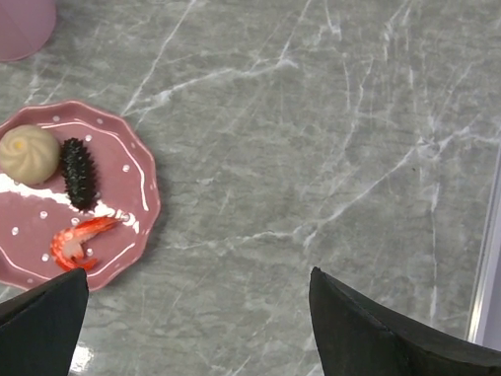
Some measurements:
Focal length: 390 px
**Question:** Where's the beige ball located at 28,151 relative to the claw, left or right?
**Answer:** left

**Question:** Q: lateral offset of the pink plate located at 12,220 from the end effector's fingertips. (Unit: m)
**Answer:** left 0.195 m

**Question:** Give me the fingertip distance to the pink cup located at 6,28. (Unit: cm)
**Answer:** 36.6 cm

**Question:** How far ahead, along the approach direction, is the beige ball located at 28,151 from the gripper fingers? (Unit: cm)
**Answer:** 20.7 cm

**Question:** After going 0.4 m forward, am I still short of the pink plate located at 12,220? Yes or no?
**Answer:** no

